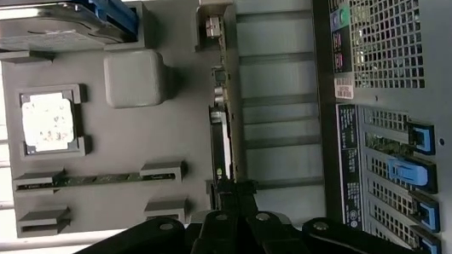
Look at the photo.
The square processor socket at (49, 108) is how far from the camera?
Approx. 29.2 cm
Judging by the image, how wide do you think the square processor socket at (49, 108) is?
Approx. 4.9 cm
